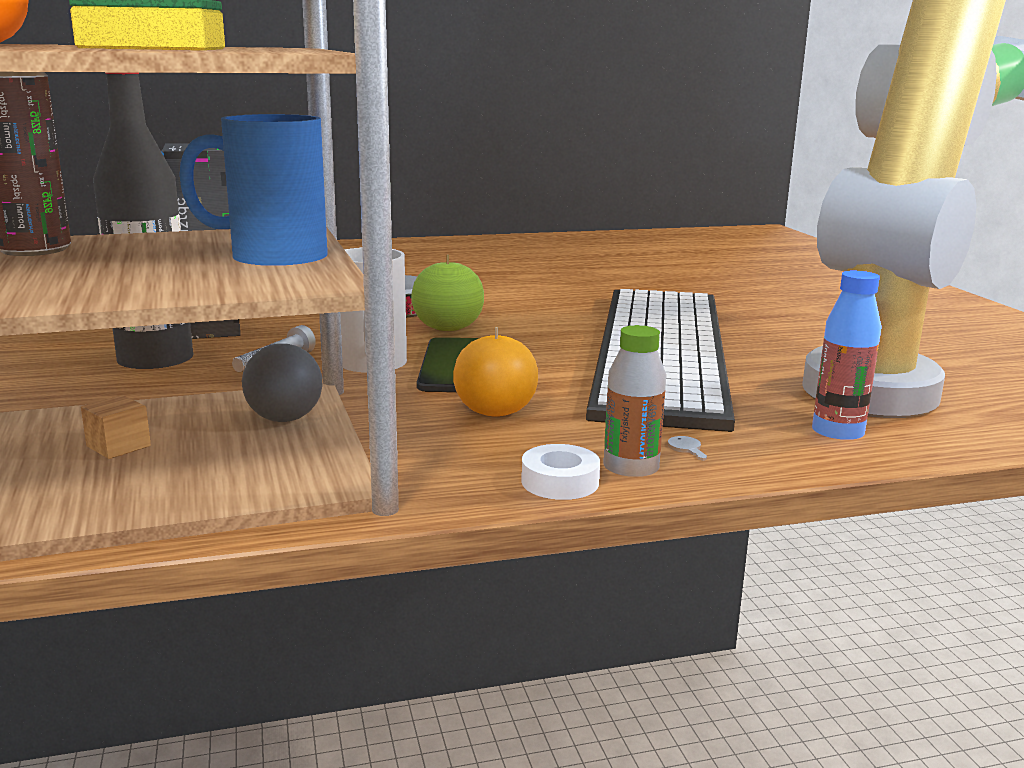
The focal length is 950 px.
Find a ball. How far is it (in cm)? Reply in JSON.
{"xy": [282, 382], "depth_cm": 77.8}
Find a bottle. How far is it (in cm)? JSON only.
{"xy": [635, 404], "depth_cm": 73.0}
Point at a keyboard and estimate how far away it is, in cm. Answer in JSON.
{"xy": [679, 354], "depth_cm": 99.8}
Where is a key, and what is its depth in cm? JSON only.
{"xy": [687, 446], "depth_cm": 80.0}
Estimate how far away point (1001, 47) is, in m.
1.020
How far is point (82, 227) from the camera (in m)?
1.479
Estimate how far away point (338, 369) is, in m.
0.900
